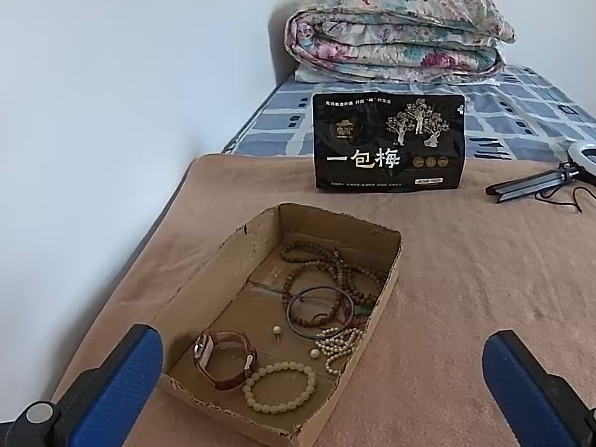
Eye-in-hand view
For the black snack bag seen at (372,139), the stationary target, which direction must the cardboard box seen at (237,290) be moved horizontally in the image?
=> right
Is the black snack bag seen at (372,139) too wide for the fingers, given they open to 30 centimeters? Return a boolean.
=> False
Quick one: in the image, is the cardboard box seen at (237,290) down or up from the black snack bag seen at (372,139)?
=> down
